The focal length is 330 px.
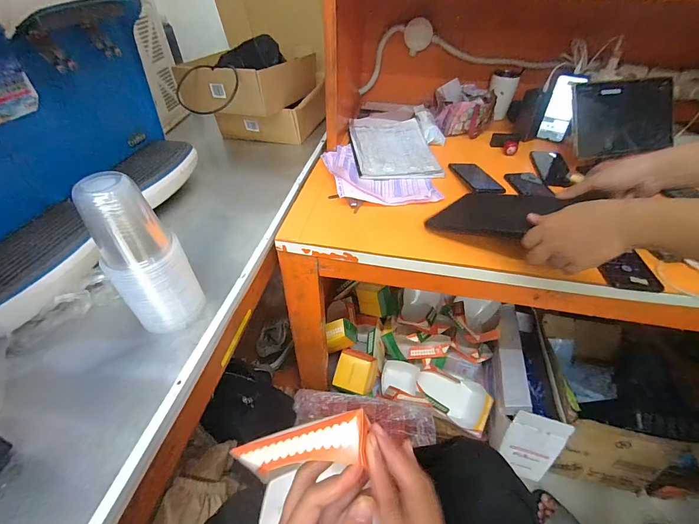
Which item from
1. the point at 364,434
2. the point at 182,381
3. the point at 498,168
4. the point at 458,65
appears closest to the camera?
the point at 364,434

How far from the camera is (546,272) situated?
50.3 cm

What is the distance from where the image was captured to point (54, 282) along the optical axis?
0.477 metres

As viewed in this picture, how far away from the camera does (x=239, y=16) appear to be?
0.956 meters

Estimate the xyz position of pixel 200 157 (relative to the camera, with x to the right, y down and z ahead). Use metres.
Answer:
(-0.471, -0.331, 1.055)

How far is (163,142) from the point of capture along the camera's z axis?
76.2 cm

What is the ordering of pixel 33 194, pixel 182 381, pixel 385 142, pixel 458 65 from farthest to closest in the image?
pixel 458 65 > pixel 385 142 > pixel 33 194 > pixel 182 381

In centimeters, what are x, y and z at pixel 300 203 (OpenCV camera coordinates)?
(-10.4, -12.3, 70.4)

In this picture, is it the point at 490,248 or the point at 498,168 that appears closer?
the point at 490,248

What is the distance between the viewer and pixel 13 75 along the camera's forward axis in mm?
480

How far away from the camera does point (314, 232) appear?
64.5 centimetres

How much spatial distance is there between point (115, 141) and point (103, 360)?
45.7cm

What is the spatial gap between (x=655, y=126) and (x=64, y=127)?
4.292 feet

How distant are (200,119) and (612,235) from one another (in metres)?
1.222

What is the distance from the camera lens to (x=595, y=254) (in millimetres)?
422

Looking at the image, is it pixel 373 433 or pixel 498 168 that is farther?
pixel 498 168

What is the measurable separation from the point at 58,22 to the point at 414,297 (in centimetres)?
100.6

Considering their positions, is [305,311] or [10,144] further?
[305,311]

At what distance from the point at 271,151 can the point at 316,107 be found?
180 mm

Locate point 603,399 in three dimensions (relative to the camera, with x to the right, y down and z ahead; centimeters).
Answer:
(74.6, 40.5, 98.2)

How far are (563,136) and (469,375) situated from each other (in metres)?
0.772

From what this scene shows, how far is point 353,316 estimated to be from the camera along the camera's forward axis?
1076mm

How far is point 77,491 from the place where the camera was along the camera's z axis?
1.077 feet
